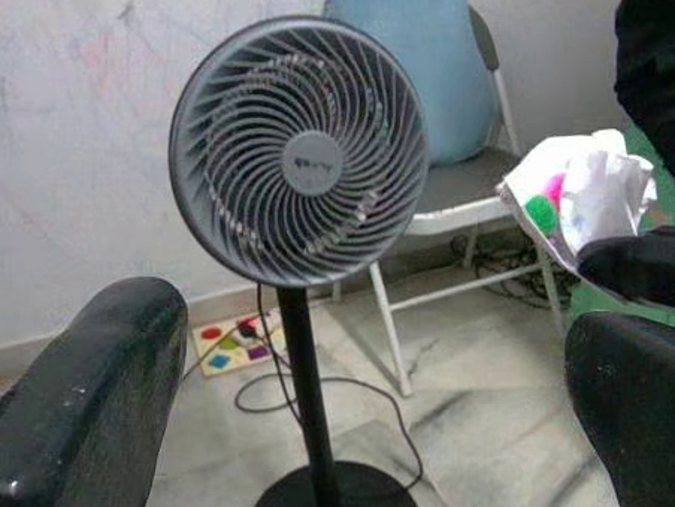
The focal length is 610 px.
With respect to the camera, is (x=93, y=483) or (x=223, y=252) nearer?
(x=93, y=483)

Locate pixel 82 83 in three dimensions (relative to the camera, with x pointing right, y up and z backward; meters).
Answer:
(-0.499, 0.332, -1.200)

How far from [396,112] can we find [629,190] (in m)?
0.35

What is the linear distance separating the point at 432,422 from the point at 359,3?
82.3 centimetres

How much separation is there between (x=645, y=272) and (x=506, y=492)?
2.818 ft

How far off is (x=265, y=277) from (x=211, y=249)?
0.06 metres

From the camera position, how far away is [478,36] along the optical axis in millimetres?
1285

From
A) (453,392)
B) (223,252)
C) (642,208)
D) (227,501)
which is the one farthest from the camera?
(453,392)

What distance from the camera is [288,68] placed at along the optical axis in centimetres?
56.8

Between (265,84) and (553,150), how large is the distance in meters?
0.33

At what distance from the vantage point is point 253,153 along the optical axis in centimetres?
57.6

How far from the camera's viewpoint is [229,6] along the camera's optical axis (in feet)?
4.05

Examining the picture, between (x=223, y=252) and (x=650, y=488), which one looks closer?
(x=650, y=488)

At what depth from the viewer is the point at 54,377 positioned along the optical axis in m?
0.07

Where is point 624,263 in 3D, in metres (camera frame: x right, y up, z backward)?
(0.123, -0.005, -0.259)

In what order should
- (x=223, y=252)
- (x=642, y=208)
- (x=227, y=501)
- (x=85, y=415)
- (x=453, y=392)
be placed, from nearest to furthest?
(x=85, y=415) → (x=642, y=208) → (x=223, y=252) → (x=227, y=501) → (x=453, y=392)

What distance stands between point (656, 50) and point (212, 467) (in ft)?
3.21

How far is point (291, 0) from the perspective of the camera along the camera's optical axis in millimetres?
1268

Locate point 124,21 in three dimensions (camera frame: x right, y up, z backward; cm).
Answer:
(-41.1, 44.4, -118.6)

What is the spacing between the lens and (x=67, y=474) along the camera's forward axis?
2.25 inches

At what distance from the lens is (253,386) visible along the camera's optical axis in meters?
1.26

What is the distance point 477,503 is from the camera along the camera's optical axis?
985mm

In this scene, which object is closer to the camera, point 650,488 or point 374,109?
point 650,488
